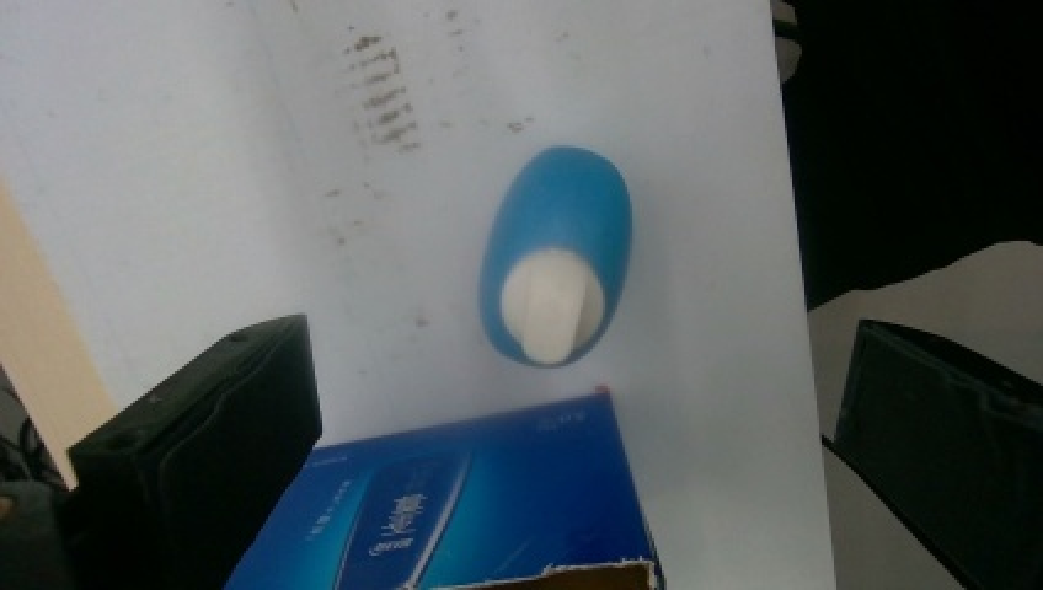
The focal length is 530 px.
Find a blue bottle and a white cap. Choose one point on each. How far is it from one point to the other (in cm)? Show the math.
Blue bottle: at (559, 239), depth ≈ 17.6 cm
White cap: at (552, 298), depth ≈ 16.2 cm
Gap in the image plane ≈ 2.0 cm
Depth gap = 17.6 - 16.2 = 1.4 cm
Total distance = √(gap in the image plane² + depth gap²) = √(2.0² + 1.4²) = 2.4 cm
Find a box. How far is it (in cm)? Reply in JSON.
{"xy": [488, 502], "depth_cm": 28.4}
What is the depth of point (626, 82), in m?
0.324
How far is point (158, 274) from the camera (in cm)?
36.7
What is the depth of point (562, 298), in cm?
16.2
